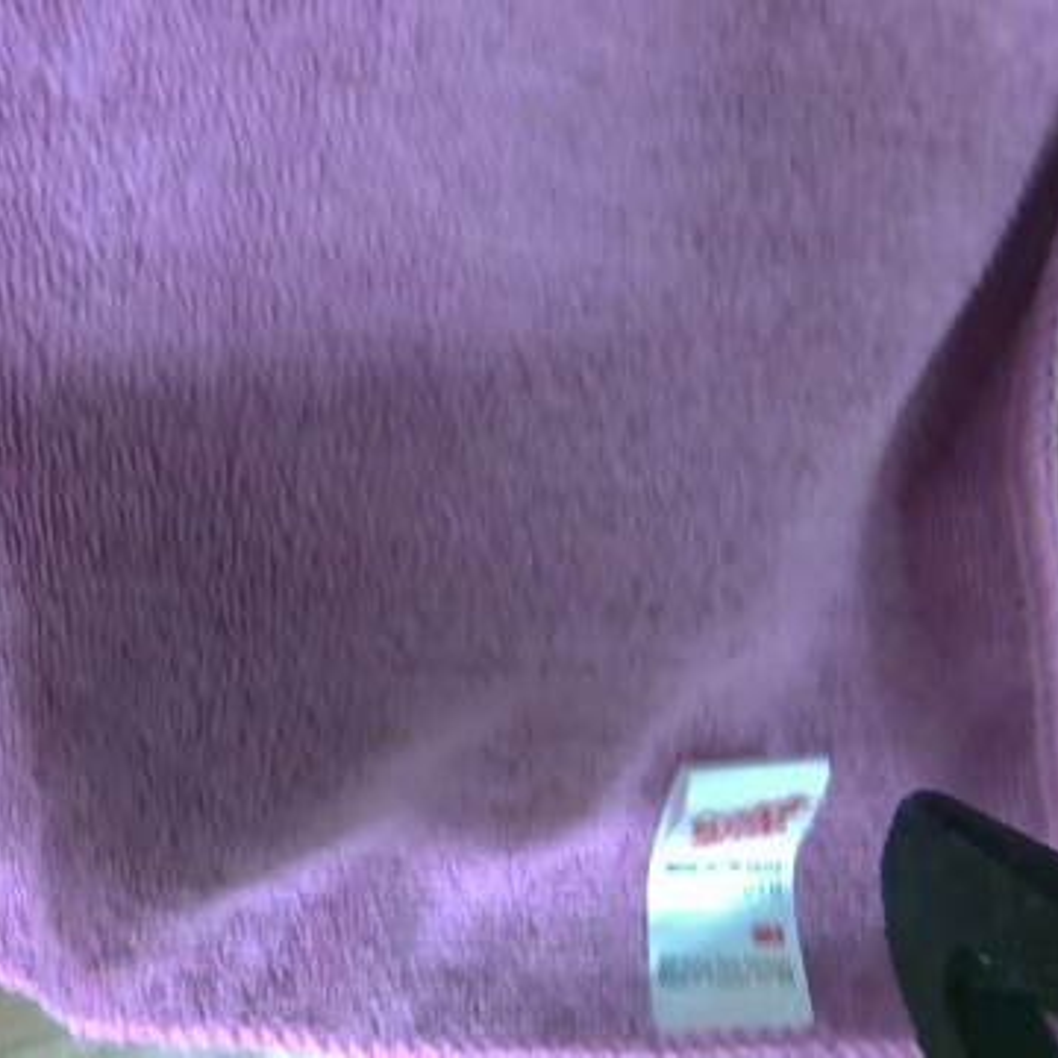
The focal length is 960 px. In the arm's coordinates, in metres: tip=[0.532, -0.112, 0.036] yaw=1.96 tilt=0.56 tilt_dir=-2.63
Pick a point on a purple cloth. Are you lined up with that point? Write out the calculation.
Purple cloth: pixel (248, 436)
Spot straight below the gripper: (425, 811)
Offset right in the image ≈ -0.023 m
Offset up in the image ≈ 0.050 m
Image right, in the arm's axes = (cos(yaw), sin(yaw)) = (cos(1.96), sin(1.96)) = (-0.379, 0.925)
Image up, in the arm's axes = (-sin(yaw), cos(yaw)) = (-0.925, -0.379)
Move = offset right · image right + offset up · image up = -0.023 · (-0.379, 0.925) + 0.050 · (-0.925, -0.379) = (-0.038, -0.040) m
Target = tip + move = (0.532, -0.112) + (-0.038, -0.040) = (0.494, -0.152) m
Length of the move = √((-0.038)² + (-0.040)²) = 0.055 m
Lined up (within 0.02 m)? 0.055 ≥ 0.02, so no
